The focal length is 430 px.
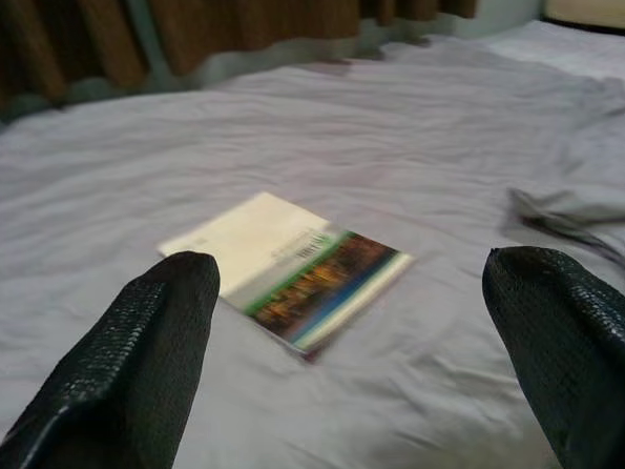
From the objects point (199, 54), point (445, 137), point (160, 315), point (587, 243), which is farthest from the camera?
point (199, 54)

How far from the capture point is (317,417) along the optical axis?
1.238ft

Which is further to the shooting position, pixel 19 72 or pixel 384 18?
pixel 384 18

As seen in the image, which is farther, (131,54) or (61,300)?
(131,54)

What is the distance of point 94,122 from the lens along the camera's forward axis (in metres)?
0.916

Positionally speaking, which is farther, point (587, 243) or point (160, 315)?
point (587, 243)

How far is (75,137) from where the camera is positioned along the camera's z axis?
880mm

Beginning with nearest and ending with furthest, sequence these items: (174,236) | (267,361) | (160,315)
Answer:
(160,315) → (267,361) → (174,236)

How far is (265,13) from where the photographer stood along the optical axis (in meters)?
1.037

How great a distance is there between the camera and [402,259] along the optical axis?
1.701 feet

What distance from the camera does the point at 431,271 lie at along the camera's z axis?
0.499 m

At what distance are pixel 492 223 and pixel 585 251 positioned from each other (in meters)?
0.111

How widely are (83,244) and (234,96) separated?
1.733ft

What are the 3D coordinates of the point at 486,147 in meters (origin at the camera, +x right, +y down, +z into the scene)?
(0.313, -0.155, 0.760)

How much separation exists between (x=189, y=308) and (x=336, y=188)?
0.596 metres

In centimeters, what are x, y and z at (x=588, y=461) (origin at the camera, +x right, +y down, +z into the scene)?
(4.3, 3.5, 6.5)

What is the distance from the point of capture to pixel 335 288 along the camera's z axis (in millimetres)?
486

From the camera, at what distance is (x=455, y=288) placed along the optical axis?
475mm

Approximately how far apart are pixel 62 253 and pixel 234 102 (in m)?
0.522

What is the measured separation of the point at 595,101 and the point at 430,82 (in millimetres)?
342

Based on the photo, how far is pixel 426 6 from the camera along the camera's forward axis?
1112 mm

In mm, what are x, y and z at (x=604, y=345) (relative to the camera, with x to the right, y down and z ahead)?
(43, 16, 61)

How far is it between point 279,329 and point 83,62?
856 mm
